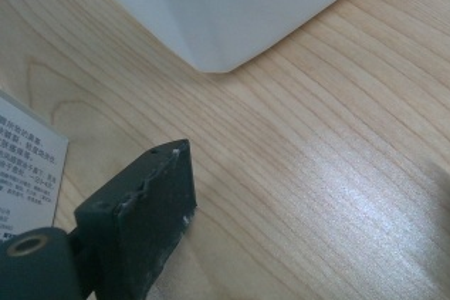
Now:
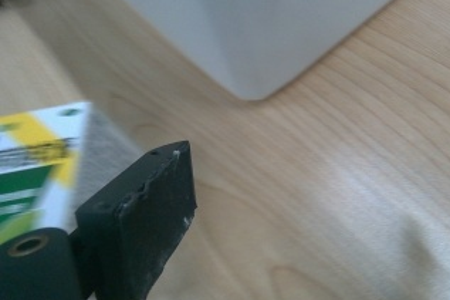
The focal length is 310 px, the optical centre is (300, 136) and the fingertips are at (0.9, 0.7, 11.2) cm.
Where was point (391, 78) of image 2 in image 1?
[392, 53]
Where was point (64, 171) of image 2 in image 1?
out of view
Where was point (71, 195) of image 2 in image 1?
out of view
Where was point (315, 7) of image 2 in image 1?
out of view
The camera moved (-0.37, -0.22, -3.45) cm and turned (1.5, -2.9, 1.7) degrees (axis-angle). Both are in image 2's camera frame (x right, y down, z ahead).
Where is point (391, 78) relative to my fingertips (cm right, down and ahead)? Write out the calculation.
In image 1: (392, 53)
Lens distortion: small
With the camera's turn undone = (392, 53) rotated by (-1.5, 2.9, -1.7) degrees = (406, 57)
Disparity in y = 57 - 78 = -21 px
Pixels from centre = 57 - 136 = -79 px
Depth = (focal length * move down - pixels from centre * move ahead) / disparity = (310 * (-0.22) - (-79) * (-3.45)) / (-21) = (-68.2 - 272.55) / (-21) = -340.75 / (-21) = 16.2 cm
Right of the camera = (x - centre x) * depth / focal length = (391 - 300) * 16.2 / 310 = 4.8 cm
Down from the camera = (y - centre y) * depth / focal length = (78 - 136) * 16.2 / 310 = -3.0 cm
From the fingertips = (right, down, depth) - fingertips = (4.8, -3.0, 16.2) - (0.9, 0.7, 11.2) = (3.9, -3.7, 5.0) cm
Between the fingers? no
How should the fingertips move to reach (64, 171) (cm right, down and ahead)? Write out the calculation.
In image 1: out of view, so can't triangulate
Estimated depth: about 9.6 cm
Right of the camera = (x - centre x) * depth / focal length = (64 - 300) * 9.6 / 310 = -7.3 cm
Down from the camera = (y - centre y) * depth / focal length = (171 - 136) * 9.6 / 310 = 1.1 cm
From the fingertips = (right, down, depth) - fingertips = (-7.3, 1.1, 9.6) - (0.9, 0.7, 11.2) = (-8.2, 0.4, -1.6) cm
Between the fingers? no
